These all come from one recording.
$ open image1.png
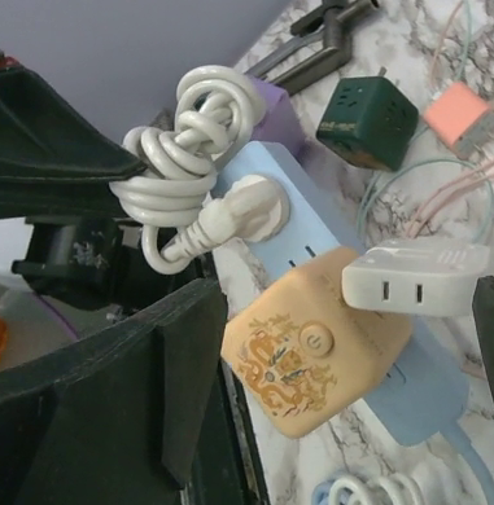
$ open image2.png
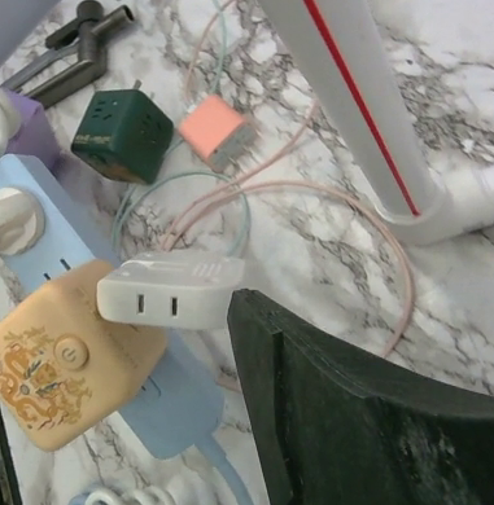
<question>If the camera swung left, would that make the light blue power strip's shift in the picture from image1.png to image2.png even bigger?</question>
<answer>no</answer>
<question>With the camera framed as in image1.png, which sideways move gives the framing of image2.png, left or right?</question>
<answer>right</answer>
